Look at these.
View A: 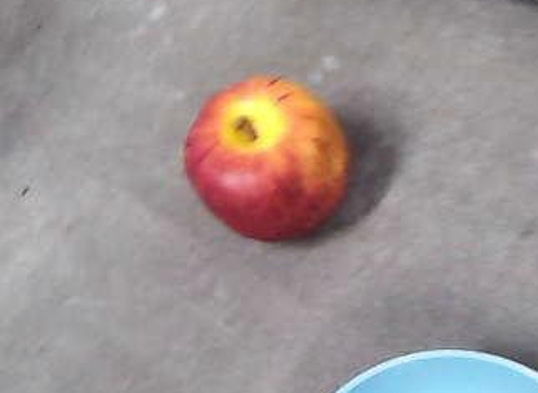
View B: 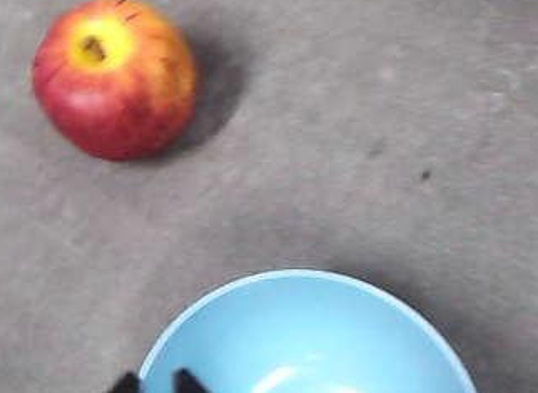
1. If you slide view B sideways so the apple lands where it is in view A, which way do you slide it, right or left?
Right
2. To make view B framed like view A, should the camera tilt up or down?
Up
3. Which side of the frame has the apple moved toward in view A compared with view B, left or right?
Right
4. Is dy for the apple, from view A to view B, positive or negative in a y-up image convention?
Positive
